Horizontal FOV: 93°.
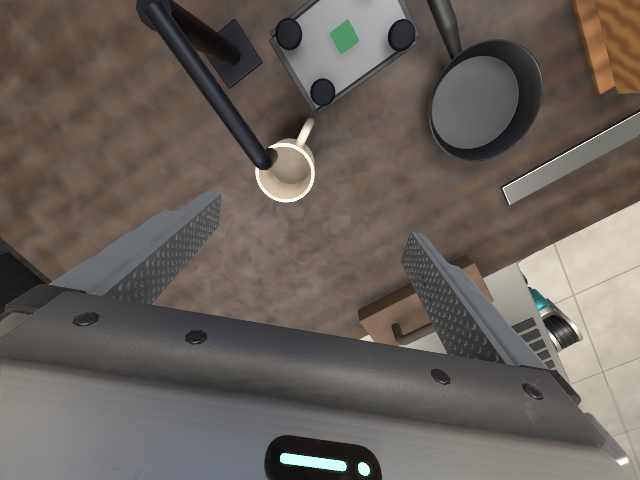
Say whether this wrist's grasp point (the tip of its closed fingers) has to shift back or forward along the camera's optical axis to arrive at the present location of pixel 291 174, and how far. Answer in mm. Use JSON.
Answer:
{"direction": "forward", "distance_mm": 263}

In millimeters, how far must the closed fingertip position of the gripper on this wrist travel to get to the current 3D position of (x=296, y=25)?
209

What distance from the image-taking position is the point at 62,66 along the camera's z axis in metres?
0.419

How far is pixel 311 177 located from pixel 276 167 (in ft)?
0.322

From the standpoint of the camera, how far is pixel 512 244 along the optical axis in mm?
523

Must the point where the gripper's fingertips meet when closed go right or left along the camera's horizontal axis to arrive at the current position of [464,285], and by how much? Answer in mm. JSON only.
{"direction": "right", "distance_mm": 73}

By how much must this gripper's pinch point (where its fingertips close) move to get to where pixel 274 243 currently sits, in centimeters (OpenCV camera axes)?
(-7.5, 1.4, 31.6)

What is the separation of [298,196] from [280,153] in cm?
9.7

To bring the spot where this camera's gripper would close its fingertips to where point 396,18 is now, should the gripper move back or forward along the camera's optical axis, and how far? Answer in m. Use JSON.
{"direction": "forward", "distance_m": 0.088}

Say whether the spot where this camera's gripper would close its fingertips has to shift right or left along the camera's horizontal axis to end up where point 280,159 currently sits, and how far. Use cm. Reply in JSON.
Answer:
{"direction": "left", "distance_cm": 5.7}

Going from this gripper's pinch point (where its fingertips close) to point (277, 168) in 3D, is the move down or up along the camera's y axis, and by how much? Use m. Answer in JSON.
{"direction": "up", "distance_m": 0.103}

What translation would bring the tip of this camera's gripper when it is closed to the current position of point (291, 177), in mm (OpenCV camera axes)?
(-41, -90, 264)

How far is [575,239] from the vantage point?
4.476 ft

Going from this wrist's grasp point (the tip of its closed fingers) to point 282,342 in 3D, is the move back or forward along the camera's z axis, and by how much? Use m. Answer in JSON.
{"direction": "back", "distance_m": 0.135}

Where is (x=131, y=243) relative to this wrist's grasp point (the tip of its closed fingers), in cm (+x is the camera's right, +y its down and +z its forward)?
(-7.0, 0.9, -8.9)

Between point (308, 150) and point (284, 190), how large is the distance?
0.066 m

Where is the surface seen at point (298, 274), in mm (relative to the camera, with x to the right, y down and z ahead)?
(-39, 62, 549)

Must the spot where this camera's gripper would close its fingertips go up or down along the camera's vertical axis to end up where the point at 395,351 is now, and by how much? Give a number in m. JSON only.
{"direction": "down", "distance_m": 0.036}

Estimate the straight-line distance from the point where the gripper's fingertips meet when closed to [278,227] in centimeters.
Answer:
31.2

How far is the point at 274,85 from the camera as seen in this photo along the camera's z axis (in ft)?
1.400
